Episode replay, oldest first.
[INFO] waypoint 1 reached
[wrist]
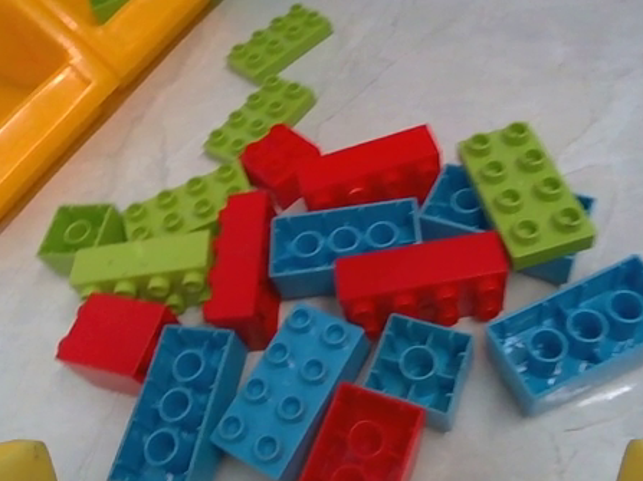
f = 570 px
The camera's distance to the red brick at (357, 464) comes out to 18.5 cm.
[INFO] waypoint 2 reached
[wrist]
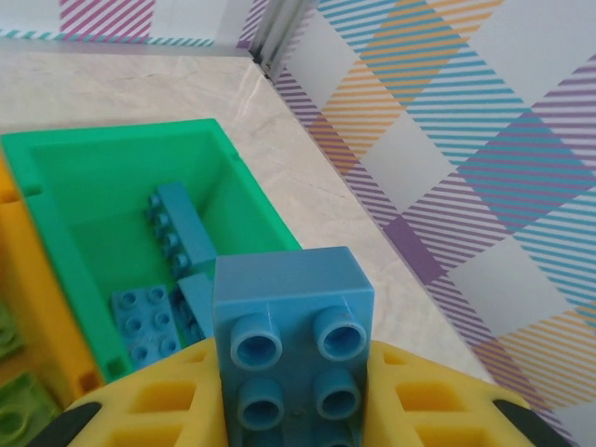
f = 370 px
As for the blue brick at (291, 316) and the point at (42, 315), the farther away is the point at (42, 315).
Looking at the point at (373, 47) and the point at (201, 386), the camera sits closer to the point at (201, 386).
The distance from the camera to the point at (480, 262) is 40.1 cm.
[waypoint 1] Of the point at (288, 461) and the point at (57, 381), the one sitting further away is the point at (57, 381).
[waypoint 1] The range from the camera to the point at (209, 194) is 27.6 cm.
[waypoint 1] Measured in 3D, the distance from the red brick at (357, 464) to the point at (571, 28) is 27.1 cm.
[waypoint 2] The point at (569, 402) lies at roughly 37.5 cm from the camera.
